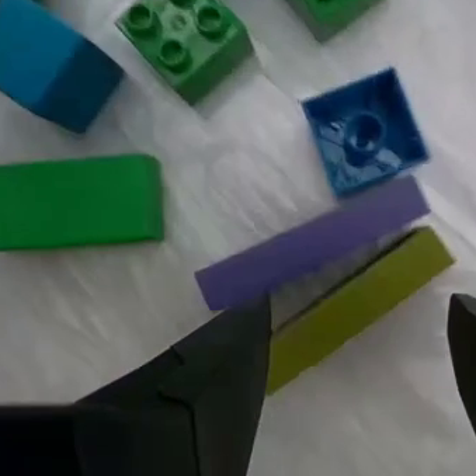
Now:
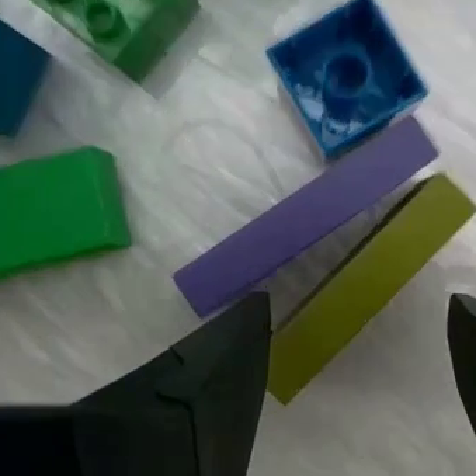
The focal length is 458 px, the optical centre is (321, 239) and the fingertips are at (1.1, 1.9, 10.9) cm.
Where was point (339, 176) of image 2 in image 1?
[346, 214]
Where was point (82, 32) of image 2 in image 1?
[154, 62]
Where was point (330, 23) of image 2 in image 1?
[359, 88]
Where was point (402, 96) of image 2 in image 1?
[408, 157]
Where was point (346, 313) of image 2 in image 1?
[335, 327]
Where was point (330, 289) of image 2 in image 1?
[326, 305]
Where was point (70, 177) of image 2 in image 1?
[123, 177]
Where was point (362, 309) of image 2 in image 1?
[348, 325]
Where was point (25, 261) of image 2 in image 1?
[75, 241]
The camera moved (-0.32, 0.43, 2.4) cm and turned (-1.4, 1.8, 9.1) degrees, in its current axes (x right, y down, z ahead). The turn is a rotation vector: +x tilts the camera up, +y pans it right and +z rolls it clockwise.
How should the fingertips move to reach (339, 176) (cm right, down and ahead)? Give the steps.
In image 1: (346, 214)
Lens distortion: small
Without the rotation = (346, 214) rotated by (1.4, -1.8, -9.1) degrees = (327, 200)
Parallax in y = 200 - 176 = 24 px
Pixels from centre = 200 - 239 = -39 px
Depth = (focal length × move down - pixels from centre × move ahead) / parallax = (458 × 0.43 - (-39) × 2.4) / 24 = (196.94 - (-93.6)) / 24 = 290.54 / 24 = 12.1 cm
Right of the camera = (x - centre x) × depth / focal length = (339 - 321) × 12.1 / 458 = 0.5 cm
Down from the camera = (y - centre y) × depth / focal length = (176 - 239) × 12.1 / 458 = -1.7 cm
Offset = (right, down, depth) - fingertips = (0.5, -1.7, 12.1) - (1.1, 1.9, 10.9) = (-0.6, -3.6, 1.2) cm
If I closed now, would that point be between the fingertips? no
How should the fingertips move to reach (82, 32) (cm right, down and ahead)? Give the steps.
In image 1: (154, 62)
Lens distortion: small
Without the rotation = (154, 62) rotated by (1.4, -1.8, -9.1) degrees = (108, 77)
Parallax in y = 77 - 32 = 45 px
Pixels from centre = 77 - 239 = -162 px
Depth = (focal length × move down - pixels from centre × move ahead) / parallax = (458 × 0.43 - (-162) × 2.4) / 45 = (196.94 - (-388.8)) / 45 = 585.74 / 45 = 13.0 cm
Right of the camera = (x - centre x) × depth / focal length = (82 - 321) × 13.0 / 458 = -6.8 cm
Down from the camera = (y - centre y) × depth / focal length = (32 - 239) × 13.0 / 458 = -5.9 cm
Offset = (right, down, depth) - fingertips = (-6.8, -5.9, 13.0) - (1.1, 1.9, 10.9) = (-7.9, -7.8, 2.1) cm
If I closed now, would that point be between the fingertips? no
